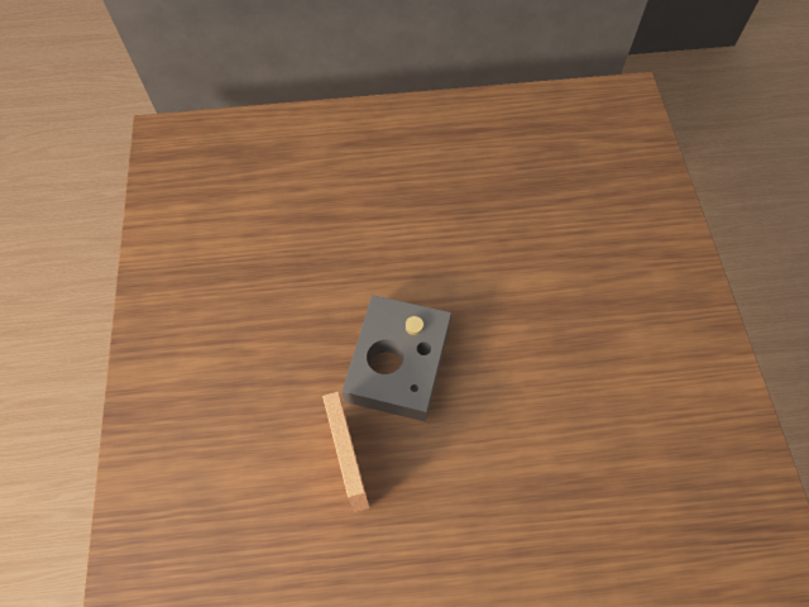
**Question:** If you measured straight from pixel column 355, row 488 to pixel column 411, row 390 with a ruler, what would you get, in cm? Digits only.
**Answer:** 14

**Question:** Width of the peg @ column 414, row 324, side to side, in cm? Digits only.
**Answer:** 2

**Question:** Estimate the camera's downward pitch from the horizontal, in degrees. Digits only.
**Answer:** 63

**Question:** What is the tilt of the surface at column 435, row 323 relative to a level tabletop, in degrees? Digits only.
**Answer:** 0

